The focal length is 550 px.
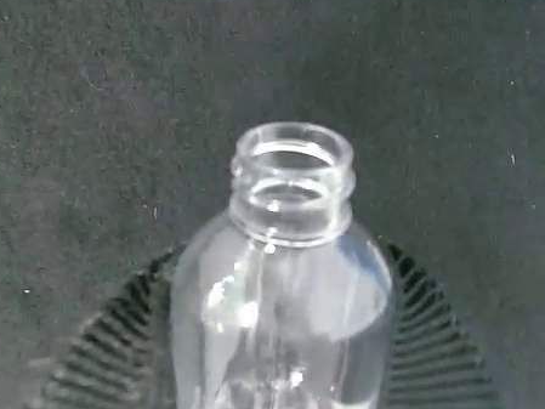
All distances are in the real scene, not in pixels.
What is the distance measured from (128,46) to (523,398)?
19.8 centimetres

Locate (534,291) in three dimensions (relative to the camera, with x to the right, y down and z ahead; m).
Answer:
(0.099, 0.033, 0.212)

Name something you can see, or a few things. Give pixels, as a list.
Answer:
- uncapped bottle (279, 319)

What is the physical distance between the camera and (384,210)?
20.0cm

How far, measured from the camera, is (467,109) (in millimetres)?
197

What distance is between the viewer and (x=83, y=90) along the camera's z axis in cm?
18.2

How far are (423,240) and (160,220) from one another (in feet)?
0.313

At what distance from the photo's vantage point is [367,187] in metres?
0.198

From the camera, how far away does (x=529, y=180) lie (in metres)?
0.203

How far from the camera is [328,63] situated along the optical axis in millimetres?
189

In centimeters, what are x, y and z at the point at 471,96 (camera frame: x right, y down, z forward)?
(7.1, -3.8, 19.6)

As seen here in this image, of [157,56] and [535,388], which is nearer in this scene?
[157,56]

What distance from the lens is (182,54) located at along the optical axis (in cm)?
18.3

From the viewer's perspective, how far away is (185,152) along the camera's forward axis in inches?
7.45

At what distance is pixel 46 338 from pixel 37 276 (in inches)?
0.89

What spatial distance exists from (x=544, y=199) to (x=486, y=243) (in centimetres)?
2.6
